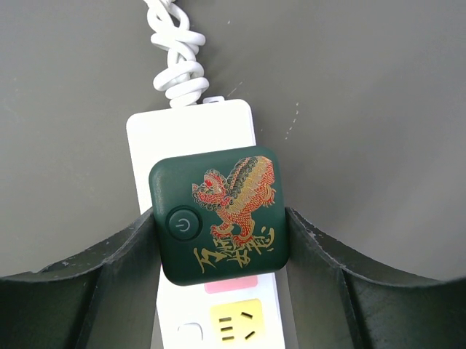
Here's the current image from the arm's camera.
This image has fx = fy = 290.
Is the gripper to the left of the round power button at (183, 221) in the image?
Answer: no
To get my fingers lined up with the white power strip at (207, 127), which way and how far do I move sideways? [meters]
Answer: 0.011 left
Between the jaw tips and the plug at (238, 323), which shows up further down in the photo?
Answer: the plug at (238, 323)
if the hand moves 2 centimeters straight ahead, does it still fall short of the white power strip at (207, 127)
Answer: yes
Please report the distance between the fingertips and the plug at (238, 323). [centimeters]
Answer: 8.0
